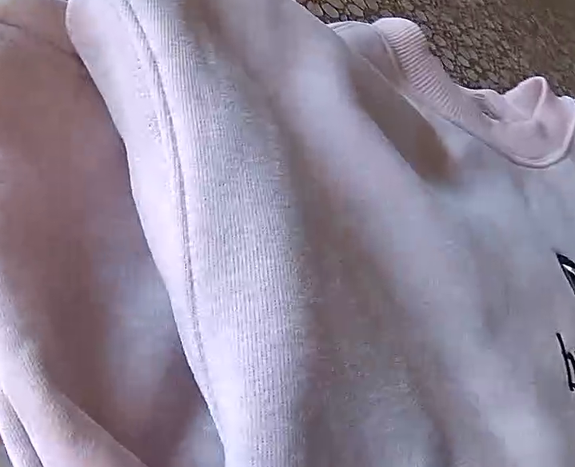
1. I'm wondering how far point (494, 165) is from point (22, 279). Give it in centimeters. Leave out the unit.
21.9
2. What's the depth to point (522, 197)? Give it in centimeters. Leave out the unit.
27.6
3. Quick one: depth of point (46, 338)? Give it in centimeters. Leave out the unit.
14.4
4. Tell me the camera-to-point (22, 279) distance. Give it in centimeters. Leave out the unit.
14.8
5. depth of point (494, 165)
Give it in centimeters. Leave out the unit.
28.0
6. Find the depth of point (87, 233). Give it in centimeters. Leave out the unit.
16.8
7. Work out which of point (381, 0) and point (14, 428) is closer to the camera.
point (14, 428)
